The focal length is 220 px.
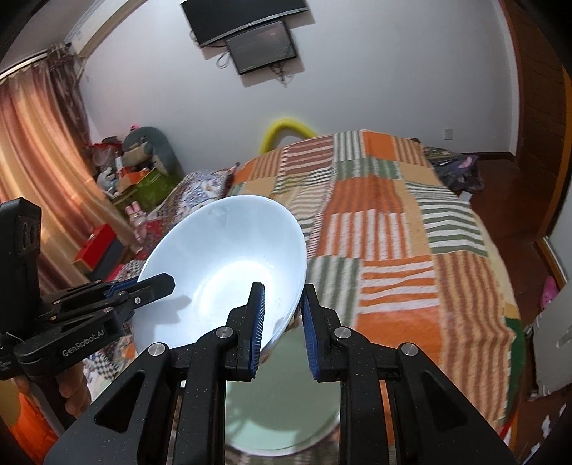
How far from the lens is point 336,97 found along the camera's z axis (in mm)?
1216

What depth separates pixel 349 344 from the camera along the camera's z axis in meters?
0.068

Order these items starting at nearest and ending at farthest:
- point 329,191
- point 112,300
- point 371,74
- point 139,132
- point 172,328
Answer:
point 112,300 → point 172,328 → point 329,191 → point 371,74 → point 139,132

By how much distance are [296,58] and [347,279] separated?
55.06 inches

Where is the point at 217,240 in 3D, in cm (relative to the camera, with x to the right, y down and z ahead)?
(-5.4, 0.3, 18.8)

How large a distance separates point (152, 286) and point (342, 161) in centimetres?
63.5

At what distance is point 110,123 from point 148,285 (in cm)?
219.8

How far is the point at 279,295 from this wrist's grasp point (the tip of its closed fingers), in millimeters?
19

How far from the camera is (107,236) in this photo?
2.954 ft

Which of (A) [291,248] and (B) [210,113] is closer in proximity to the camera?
(A) [291,248]

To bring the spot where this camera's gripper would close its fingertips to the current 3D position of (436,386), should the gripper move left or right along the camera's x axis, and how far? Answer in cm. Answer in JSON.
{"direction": "right", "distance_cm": 4.7}

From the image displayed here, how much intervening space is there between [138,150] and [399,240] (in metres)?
1.817

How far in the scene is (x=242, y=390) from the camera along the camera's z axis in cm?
23.3

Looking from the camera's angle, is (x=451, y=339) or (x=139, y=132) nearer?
(x=451, y=339)

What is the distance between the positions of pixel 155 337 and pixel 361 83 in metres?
1.586

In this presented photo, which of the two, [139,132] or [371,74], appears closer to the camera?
[371,74]

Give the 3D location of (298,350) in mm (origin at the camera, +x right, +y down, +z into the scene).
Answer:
(24, 147, 262)

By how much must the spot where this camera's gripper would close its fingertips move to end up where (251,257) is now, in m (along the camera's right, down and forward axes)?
(-0.024, -0.021, 0.048)

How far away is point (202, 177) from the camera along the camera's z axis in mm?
899

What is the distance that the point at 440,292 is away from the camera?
0.779 feet

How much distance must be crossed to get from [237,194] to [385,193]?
0.502m

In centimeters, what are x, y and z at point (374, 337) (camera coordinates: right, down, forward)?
(11.7, 12.3, 23.6)

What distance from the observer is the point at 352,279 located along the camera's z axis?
323mm

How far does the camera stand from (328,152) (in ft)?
2.302

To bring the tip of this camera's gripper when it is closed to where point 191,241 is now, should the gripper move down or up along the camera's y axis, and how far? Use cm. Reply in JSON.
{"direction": "up", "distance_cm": 3.3}

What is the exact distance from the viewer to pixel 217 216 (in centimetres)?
18.5

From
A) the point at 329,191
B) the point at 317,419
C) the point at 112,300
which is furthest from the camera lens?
the point at 329,191
